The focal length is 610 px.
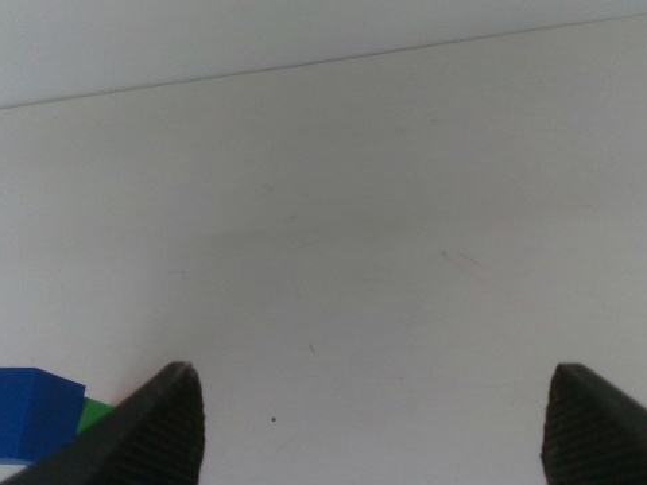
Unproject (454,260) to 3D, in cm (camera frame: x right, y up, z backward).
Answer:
(10.5, -1.5, -48.5)

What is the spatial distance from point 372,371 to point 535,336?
12.2 cm

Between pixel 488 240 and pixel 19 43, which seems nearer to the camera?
pixel 488 240

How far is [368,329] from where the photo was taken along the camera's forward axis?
47.5 centimetres

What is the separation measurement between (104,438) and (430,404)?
14.83 inches

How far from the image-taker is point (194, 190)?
580 millimetres

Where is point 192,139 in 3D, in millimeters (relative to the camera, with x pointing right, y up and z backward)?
(-131, 103, -611)

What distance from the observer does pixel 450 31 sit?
58.1 centimetres

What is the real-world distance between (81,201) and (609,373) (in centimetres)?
49.4

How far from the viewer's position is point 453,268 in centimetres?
48.2

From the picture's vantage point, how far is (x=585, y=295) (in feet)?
1.470

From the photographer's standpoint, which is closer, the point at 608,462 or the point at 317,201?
the point at 608,462

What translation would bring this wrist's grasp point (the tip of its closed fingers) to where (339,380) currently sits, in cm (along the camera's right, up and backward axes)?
(0.3, -7.2, -34.2)

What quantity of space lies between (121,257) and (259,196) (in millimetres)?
139

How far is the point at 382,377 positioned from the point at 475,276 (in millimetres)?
107

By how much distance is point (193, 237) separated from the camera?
55.6 centimetres

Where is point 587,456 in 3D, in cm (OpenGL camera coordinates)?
(4.3, -3.5, -9.9)

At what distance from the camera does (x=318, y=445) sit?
44.2 centimetres

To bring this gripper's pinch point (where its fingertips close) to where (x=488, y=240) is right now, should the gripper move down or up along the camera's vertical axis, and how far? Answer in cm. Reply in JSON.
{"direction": "up", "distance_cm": 3.4}

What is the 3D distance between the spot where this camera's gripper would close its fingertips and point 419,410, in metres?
0.336

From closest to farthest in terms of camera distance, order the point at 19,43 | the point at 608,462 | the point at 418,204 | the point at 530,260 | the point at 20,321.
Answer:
1. the point at 608,462
2. the point at 530,260
3. the point at 418,204
4. the point at 20,321
5. the point at 19,43

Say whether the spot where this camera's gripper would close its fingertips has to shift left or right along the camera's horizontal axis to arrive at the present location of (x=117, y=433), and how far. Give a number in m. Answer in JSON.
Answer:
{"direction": "left", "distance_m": 0.039}

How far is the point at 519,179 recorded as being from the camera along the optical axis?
0.505 metres

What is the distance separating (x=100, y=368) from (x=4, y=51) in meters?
0.340

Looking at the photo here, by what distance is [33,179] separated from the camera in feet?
2.090

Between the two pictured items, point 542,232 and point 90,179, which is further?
point 90,179

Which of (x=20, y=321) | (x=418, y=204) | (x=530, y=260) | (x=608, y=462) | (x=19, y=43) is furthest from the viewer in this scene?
(x=19, y=43)
